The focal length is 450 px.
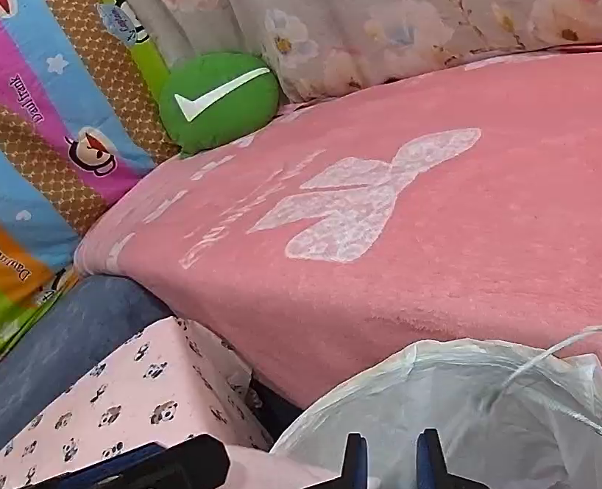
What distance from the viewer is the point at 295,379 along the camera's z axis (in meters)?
0.520

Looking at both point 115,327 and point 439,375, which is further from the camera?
point 115,327

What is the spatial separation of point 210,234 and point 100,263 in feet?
1.626

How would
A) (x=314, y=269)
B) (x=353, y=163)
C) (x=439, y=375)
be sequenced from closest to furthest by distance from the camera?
(x=439, y=375), (x=314, y=269), (x=353, y=163)

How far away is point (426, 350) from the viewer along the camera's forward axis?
11.55 inches

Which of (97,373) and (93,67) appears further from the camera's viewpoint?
(93,67)

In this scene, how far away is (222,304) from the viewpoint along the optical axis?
53.7cm

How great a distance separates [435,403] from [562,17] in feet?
2.409

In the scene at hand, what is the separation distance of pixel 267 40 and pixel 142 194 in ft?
1.686

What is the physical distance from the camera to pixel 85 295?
975 mm

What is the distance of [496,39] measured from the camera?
30.77 inches

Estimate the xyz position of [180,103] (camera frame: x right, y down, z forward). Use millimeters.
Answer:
(-355, -415, 1255)

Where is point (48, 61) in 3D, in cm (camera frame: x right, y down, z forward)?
(-69.0, -52.0, 102.8)

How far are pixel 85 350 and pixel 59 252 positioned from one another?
438 millimetres

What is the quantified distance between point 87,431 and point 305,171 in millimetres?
454

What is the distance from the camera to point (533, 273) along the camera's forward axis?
0.277 metres

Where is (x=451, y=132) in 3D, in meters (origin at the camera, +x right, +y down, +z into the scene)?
(0.183, -0.147, 0.549)

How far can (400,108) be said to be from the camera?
74.4 centimetres

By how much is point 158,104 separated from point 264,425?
102.3 cm

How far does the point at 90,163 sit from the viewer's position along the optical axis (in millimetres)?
1146

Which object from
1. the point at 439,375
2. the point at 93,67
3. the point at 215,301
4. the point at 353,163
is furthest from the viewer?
the point at 93,67

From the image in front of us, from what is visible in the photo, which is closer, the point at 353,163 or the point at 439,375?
the point at 439,375

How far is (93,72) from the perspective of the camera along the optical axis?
112.8cm
